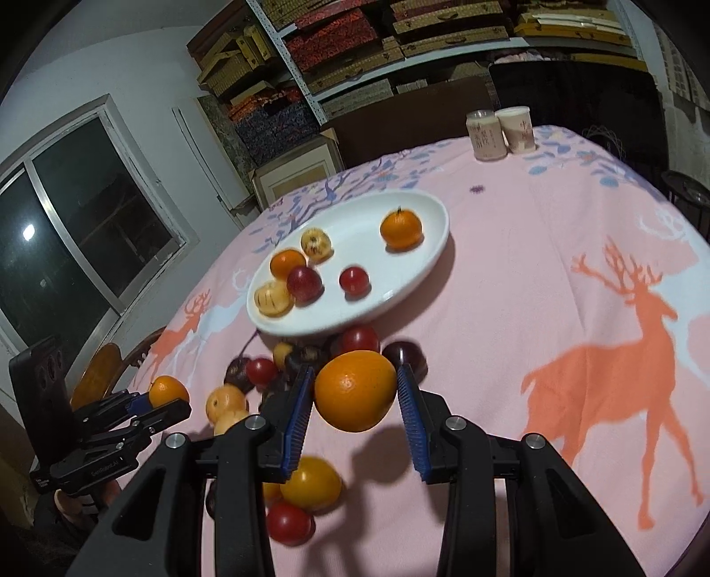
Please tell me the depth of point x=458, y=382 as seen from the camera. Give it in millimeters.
170
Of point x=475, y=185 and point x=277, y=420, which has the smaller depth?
point x=277, y=420
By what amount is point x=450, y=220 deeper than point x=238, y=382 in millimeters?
75
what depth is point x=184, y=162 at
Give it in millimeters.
1194
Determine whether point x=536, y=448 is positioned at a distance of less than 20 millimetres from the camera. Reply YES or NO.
NO
